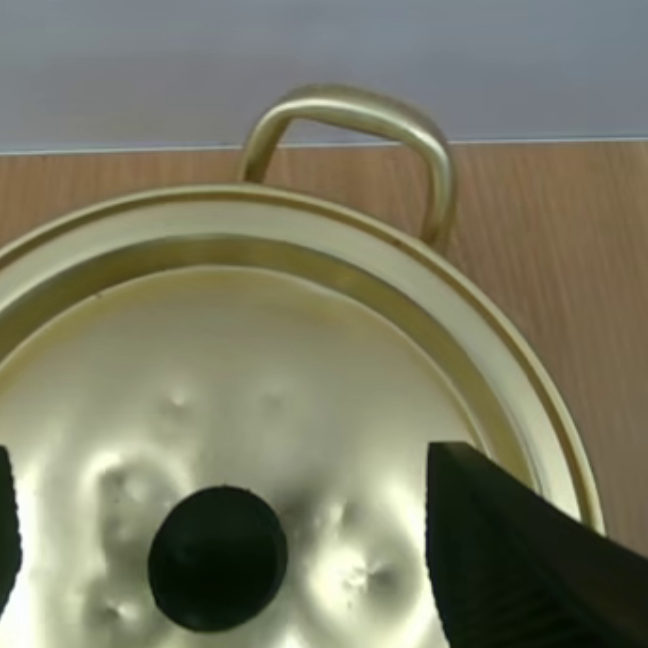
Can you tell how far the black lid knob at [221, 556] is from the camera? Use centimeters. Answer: 14.6 cm
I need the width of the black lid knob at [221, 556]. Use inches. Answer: 1.1 in
